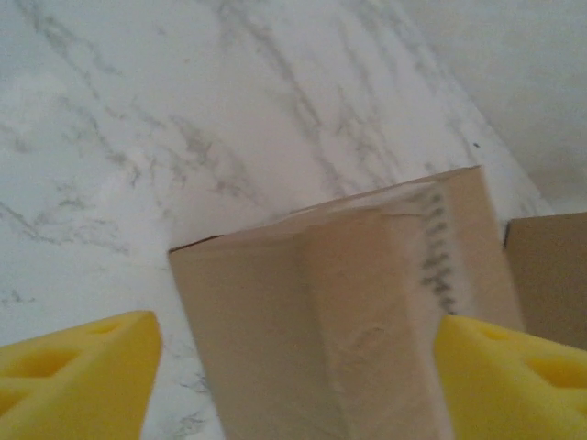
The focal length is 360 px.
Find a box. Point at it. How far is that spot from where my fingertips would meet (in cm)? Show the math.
Where the fingertips would meet: at (295, 330), depth: about 9.5 cm
Box: at (315, 309), depth: about 12.5 cm
Forward = object depth - fingertip depth = 12.5 - 9.5 = 3.0 cm
Right of the fingertips: about 0.7 cm
Down from the fingertips: about 0.2 cm
Straight-line distance = sqrt(forward^2 + right^2 + down^2) = sqrt(3.0^2 + 0.7^2 + 0.2^2) = 3.1 cm
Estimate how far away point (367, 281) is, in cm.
13.7
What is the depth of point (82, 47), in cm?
24.0
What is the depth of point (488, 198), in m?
0.197
